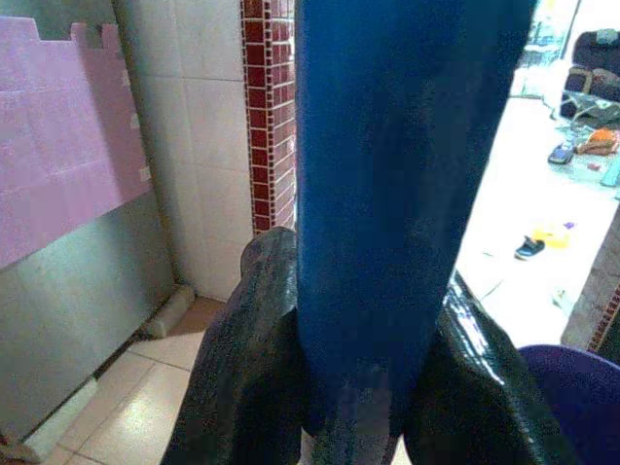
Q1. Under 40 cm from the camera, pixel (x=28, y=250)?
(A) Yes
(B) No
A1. B

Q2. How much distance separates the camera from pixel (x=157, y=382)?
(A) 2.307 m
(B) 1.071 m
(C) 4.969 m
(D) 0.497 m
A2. B

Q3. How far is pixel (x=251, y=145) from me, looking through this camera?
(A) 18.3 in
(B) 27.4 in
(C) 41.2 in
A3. C

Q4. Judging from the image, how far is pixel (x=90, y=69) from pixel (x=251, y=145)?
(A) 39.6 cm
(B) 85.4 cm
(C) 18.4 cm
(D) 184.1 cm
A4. A

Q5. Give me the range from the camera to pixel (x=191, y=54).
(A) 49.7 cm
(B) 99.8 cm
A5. B

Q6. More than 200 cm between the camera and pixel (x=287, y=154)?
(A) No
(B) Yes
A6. A

